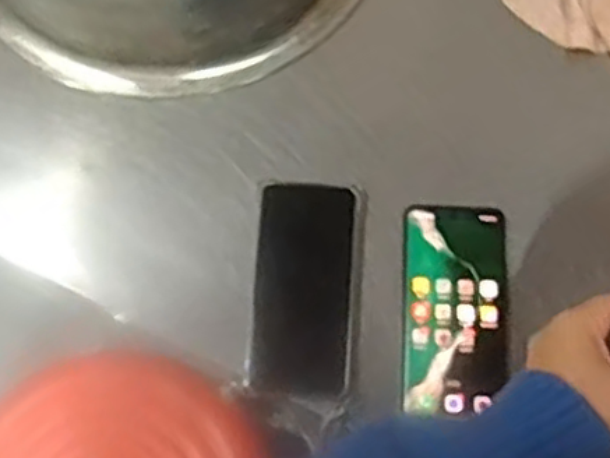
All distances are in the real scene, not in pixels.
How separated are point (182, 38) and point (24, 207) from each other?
0.179 meters

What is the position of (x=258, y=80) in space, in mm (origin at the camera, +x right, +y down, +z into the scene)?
(-36, -117, 671)

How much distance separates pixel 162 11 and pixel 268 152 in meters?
0.132

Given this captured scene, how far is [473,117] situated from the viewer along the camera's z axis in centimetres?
66.7

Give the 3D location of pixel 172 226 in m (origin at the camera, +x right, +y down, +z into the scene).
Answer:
(-0.101, -0.002, 0.652)

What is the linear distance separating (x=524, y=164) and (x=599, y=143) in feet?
0.205

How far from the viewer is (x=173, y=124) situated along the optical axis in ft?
2.169

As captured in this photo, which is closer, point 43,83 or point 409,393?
point 409,393

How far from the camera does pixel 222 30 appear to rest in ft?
2.165

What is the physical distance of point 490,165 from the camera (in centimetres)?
65.9

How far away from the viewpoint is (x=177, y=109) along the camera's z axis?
663 millimetres

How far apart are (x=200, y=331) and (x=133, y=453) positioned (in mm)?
235

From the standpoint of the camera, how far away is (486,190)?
65.4cm

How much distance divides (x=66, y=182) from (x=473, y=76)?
0.329 m

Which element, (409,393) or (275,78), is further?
(275,78)

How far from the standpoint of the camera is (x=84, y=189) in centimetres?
65.9

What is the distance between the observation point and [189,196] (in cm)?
65.2

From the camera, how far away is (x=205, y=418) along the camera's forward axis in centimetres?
82.2

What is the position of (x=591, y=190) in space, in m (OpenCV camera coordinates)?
(0.219, -0.029, 0.660)

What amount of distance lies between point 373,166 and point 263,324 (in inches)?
5.82
